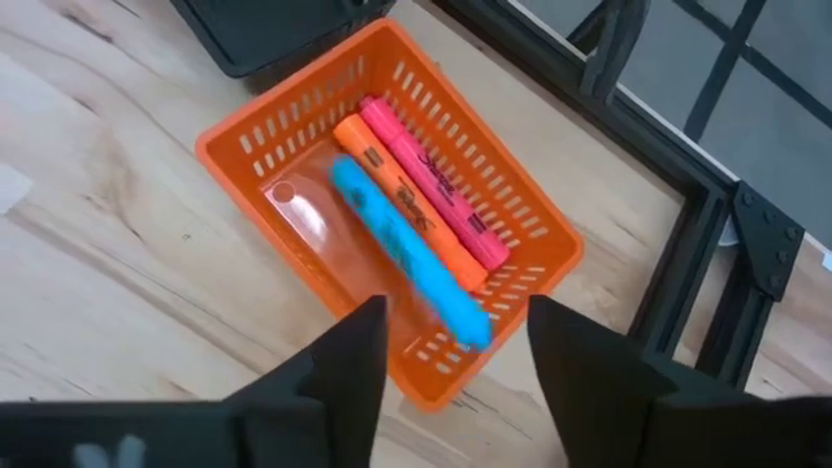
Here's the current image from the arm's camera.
One statement says the orange bin seen at [260, 130] is right of the image centre; another says it is left. Which should be accepted, the first or the second?
the second
Suppose a robot drags the orange bin seen at [260, 130] a little to the left. Relative to the image, is that away from the centre or toward the centre?
away from the centre
